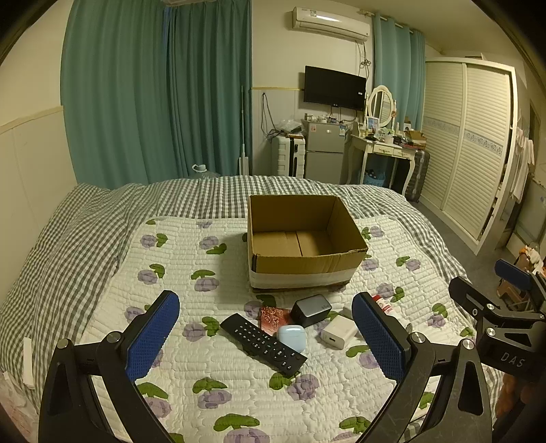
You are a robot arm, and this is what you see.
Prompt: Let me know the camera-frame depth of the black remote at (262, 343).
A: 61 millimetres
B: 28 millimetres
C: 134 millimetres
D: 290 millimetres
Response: D

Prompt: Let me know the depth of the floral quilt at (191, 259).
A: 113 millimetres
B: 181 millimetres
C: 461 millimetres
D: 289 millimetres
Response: C

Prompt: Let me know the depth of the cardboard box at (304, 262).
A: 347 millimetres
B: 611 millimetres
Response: A

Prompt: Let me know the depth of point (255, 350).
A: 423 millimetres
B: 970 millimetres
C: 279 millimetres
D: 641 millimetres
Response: C

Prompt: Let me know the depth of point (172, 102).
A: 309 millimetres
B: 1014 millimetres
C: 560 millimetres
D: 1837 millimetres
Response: D

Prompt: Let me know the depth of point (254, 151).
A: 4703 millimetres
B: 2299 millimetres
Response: B

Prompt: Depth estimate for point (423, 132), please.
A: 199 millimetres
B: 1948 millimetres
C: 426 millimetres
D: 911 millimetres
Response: B

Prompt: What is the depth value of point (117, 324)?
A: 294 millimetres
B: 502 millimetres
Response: A

